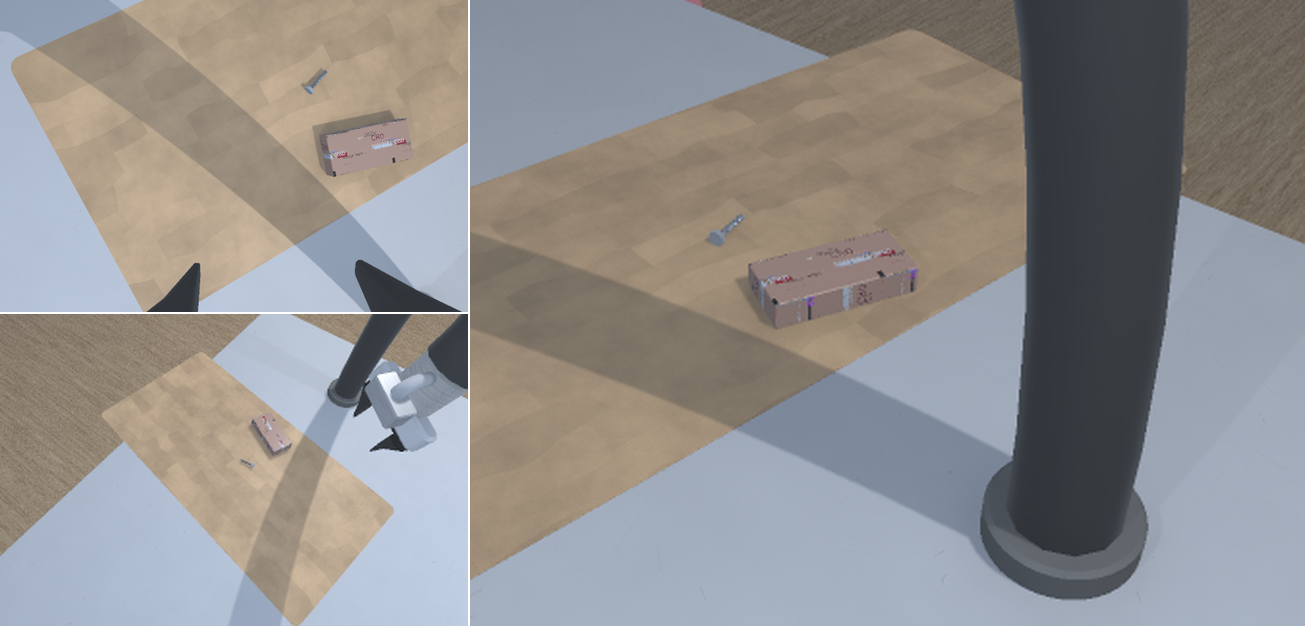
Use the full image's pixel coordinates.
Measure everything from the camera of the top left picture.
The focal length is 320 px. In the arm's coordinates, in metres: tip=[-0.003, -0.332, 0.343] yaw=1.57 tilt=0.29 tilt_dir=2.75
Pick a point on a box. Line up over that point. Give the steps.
Box: at (366, 147)
Spot straight below the gripper: (214, 175)
Error right in the picture ≈ 0.182 m
Error up in the picture ≈ 0.031 m
Picture right, in the arm's axes = (cos(yaw), sin(yaw)) = (cos(1.57), sin(1.57)) = (0.001, 1.000)
Picture up, in the arm's axes = (-sin(yaw), cos(yaw)) = (-1.000, 0.001)
Move = error right · picture right + error up · picture up = 0.182 · (0.001, 1.000) + 0.031 · (-1.000, 0.001) = (-0.031, 0.182) m
Target = tip + move = (-0.003, -0.332) + (-0.031, 0.182) = (-0.034, -0.150) m
Distance to move = √((-0.031)² + 0.182²) = 0.185 m
Lined up already (within 0.02 m)? 0.185 ≥ 0.02, so no
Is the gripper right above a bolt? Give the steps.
Bolt: at (311, 88)
Spot straight below the gripper: (214, 175)
Error right in the picture ≈ 0.118 m
Error up in the picture ≈ 0.103 m
Picture right, in the arm's axes = (cos(yaw), sin(yaw)) = (cos(1.57), sin(1.57)) = (0.001, 1.000)
Picture up, in the arm's axes = (-sin(yaw), cos(yaw)) = (-1.000, 0.001)
Move = error right · picture right + error up · picture up = 0.118 · (0.001, 1.000) + 0.103 · (-1.000, 0.001) = (-0.103, 0.118) m
Target = tip + move = (-0.003, -0.332) + (-0.103, 0.118) = (-0.106, -0.214) m
Distance to move = √((-0.103)² + 0.118²) = 0.157 m
Lined up (within 0.02 m)? 0.157 ≥ 0.02, so no
